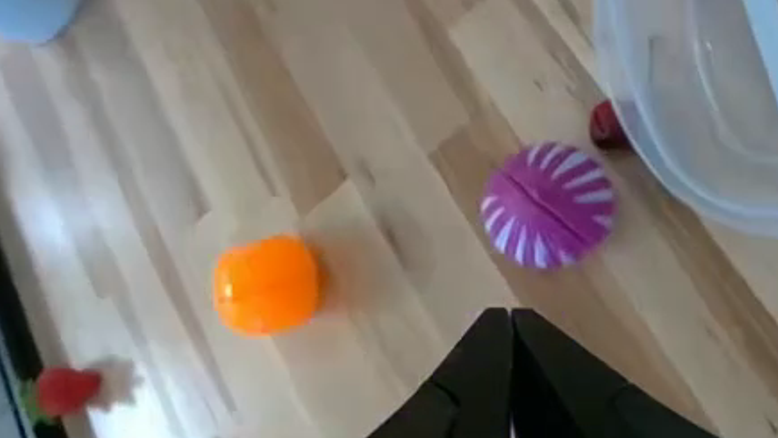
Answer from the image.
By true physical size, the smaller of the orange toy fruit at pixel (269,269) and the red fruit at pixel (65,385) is the red fruit.
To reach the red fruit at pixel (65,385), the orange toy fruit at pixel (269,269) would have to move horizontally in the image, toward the left.
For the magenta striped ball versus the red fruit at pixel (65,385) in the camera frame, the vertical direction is up.
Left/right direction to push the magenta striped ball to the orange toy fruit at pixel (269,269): left.
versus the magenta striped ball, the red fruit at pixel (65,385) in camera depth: farther
